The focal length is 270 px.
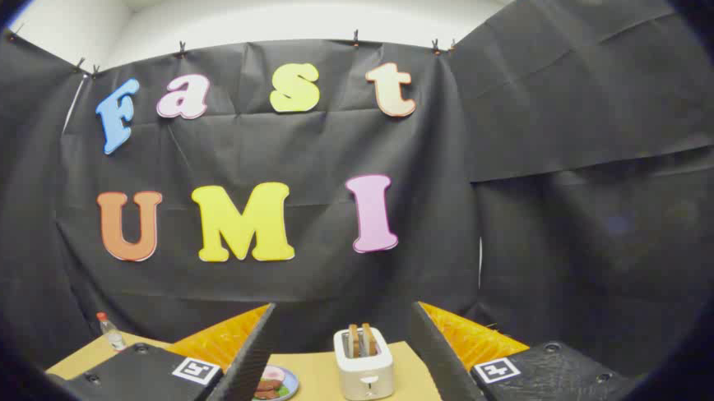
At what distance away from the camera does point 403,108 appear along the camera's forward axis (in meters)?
1.010

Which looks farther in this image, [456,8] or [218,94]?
[456,8]

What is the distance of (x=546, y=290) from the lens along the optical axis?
0.635 metres

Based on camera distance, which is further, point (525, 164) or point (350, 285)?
point (350, 285)

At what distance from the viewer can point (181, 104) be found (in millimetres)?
844

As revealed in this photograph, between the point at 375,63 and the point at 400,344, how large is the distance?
1298mm

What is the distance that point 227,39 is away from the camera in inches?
36.97

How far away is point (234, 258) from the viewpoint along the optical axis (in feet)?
2.707

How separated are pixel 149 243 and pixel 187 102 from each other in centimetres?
66.5

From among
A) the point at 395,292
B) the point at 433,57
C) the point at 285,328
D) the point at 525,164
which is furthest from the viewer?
the point at 433,57

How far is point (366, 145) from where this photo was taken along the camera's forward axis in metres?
0.982

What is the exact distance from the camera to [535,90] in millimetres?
625

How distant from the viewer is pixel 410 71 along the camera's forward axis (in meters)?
1.039

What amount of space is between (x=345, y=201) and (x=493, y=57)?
85.0cm

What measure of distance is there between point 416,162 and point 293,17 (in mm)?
1069

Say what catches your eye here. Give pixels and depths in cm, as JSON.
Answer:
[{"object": "toaster", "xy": [362, 363], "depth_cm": 48.2}]

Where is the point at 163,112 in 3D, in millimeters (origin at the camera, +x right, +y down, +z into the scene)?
(-805, -409, 820)

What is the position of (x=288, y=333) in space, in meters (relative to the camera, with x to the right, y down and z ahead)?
(-0.242, 0.548, 0.813)
